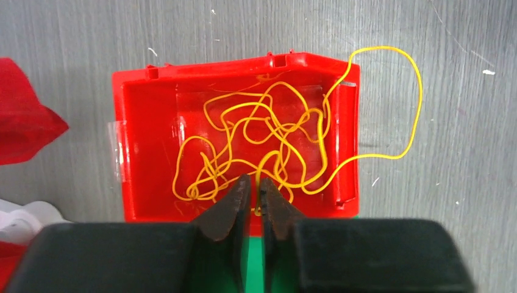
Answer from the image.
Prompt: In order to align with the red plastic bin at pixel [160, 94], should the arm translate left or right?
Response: left

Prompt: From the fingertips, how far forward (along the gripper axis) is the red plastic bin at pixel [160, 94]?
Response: 0.097 meters

